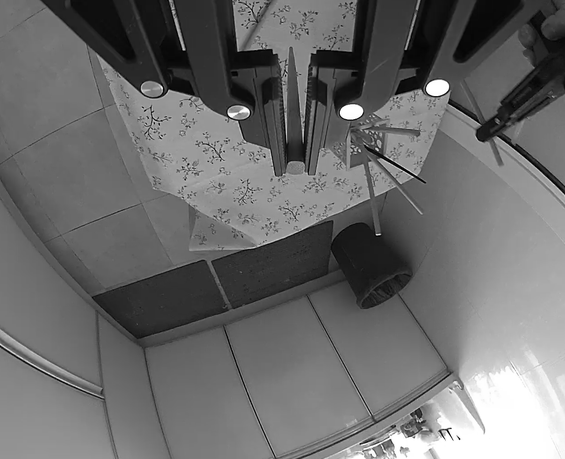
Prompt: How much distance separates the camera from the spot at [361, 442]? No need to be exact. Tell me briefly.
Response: 109 centimetres, roughly.

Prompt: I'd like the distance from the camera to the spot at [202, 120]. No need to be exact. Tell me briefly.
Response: Depth: 37 centimetres.

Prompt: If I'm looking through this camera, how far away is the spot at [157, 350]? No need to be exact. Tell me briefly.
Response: Roughly 108 centimetres from the viewpoint.

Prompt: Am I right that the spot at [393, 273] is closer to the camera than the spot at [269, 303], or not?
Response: yep

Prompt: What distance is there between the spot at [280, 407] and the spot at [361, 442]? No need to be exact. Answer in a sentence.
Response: My estimate is 63 centimetres.

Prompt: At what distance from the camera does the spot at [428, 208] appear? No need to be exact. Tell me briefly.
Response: Around 89 centimetres.

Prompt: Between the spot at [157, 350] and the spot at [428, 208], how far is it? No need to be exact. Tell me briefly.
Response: 126 centimetres

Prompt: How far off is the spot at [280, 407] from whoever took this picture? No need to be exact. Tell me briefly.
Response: Around 91 centimetres.

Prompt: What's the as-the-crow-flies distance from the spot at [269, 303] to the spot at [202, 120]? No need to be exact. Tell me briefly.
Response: Just about 101 centimetres.

